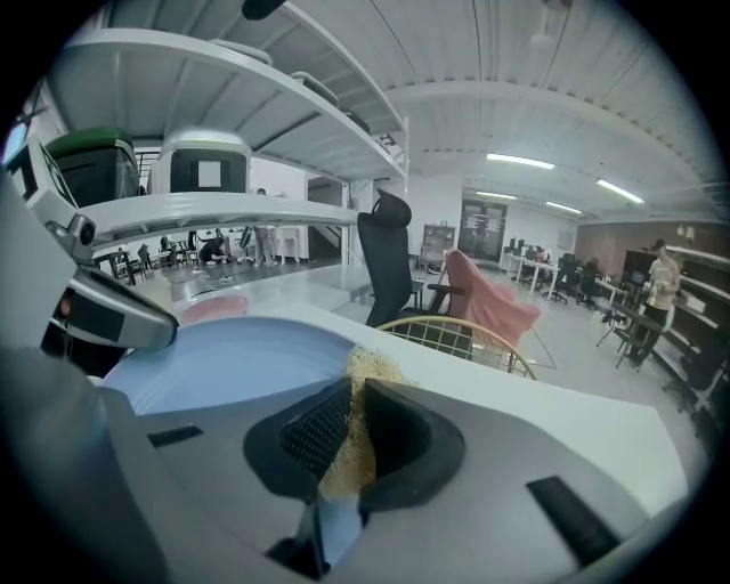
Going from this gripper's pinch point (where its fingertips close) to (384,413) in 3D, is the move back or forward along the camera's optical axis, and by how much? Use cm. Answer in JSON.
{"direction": "back", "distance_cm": 2.0}

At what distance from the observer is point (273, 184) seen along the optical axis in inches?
114.96

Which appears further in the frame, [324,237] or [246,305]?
[324,237]

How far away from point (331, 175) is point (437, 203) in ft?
13.219

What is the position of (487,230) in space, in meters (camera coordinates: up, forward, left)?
(1.746, 3.910, -3.496)

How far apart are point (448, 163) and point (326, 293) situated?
465.4 centimetres

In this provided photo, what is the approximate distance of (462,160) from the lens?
9.847 ft

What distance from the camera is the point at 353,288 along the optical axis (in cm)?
96.0

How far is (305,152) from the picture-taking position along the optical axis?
848 mm

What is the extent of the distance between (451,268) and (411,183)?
4293 mm

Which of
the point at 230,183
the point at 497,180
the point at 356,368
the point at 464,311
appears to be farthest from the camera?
the point at 497,180

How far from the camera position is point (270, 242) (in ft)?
10.910

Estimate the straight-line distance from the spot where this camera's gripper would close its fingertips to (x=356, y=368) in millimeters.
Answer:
9

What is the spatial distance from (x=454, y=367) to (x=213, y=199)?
1.821 feet

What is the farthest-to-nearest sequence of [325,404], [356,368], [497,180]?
1. [497,180]
2. [356,368]
3. [325,404]

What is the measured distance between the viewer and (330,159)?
3.181 feet

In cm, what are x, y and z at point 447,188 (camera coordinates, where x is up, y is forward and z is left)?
(288.4, 394.9, -239.9)

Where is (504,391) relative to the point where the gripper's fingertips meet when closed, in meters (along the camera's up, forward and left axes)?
(-0.069, 0.056, -0.191)

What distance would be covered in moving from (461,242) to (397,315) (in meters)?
4.504

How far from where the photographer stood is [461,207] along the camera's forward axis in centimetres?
399.7

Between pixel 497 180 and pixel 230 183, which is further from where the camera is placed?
pixel 497 180

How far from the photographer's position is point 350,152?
85.6 cm

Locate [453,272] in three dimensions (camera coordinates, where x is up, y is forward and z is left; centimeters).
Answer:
(16.6, 114.8, -67.9)

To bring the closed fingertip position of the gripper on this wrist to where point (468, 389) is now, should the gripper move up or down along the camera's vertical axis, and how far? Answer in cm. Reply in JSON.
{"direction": "down", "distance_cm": 6.3}

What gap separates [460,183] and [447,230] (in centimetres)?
137.3

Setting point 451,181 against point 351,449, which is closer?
point 351,449

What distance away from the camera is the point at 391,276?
2.843ft
